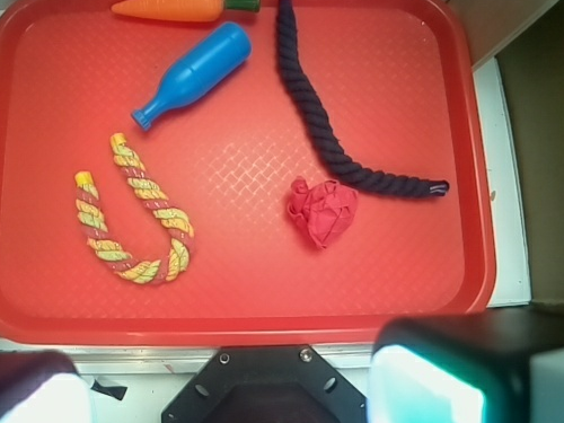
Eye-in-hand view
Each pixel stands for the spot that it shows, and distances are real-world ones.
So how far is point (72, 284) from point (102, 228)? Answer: 5.1 cm
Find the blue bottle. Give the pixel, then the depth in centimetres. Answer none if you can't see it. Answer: (193, 75), 28.8 cm
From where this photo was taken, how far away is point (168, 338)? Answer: 26.6 cm
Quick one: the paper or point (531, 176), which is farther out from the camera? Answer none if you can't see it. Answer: point (531, 176)
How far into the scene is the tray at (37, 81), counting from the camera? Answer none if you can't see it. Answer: 29.2 cm
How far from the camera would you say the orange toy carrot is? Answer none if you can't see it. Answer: 30.5 cm
